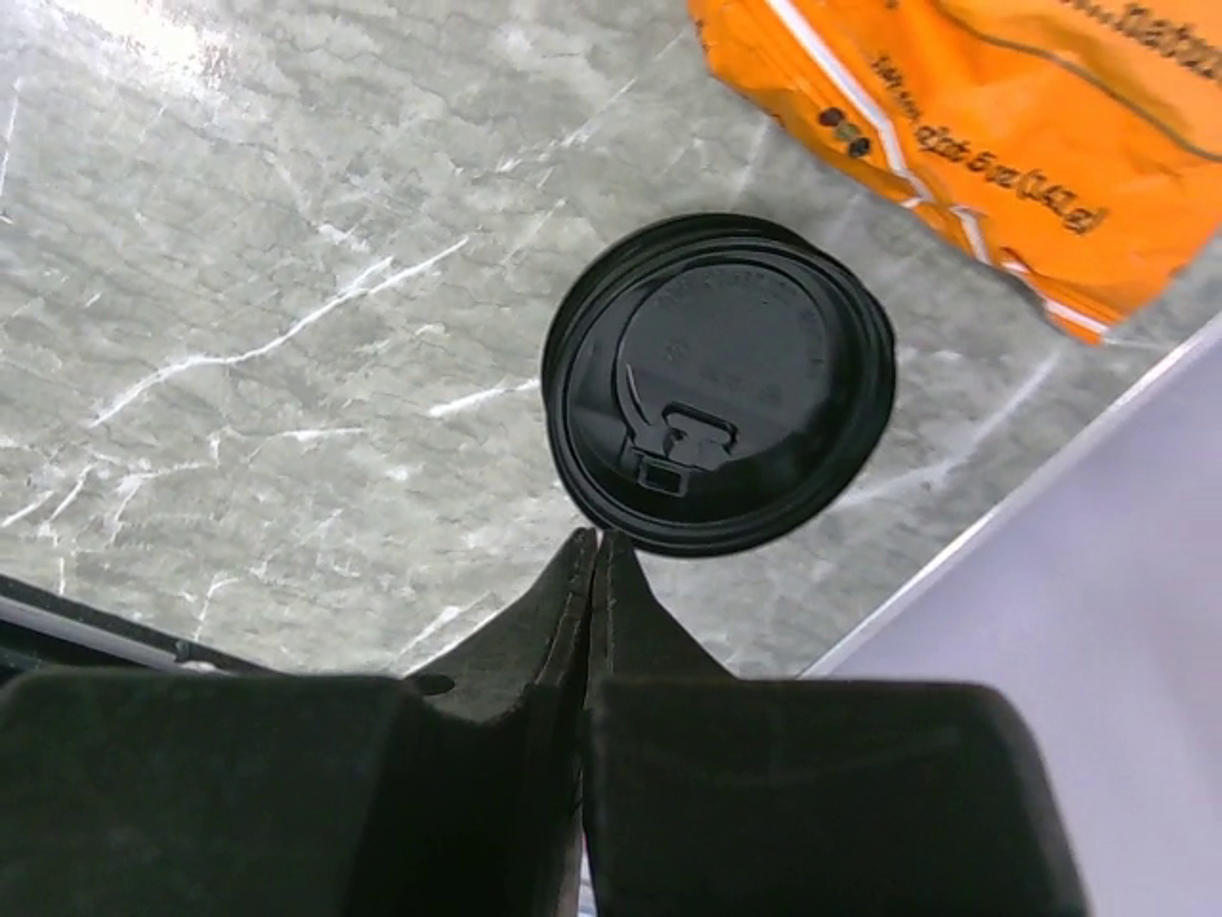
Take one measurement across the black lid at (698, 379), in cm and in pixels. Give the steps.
True size ≈ 9.3 cm
Endpoints: (568, 296), (851, 478)
Apparent size = √((851 - 568)² + (478 - 296)²) = 336 px
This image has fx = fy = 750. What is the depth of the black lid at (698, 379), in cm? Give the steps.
Distance from the camera = focal length · true size / apparent size = 750 · 9.3 / 336 = 20.8 cm
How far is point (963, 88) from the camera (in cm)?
18.5
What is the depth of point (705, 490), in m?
0.21
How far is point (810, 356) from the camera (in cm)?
20.0
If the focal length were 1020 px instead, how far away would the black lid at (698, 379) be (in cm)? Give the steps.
Distance from the camera = focal length · true size / apparent size = 1020 · 9.3 / 336 = 28.2 cm
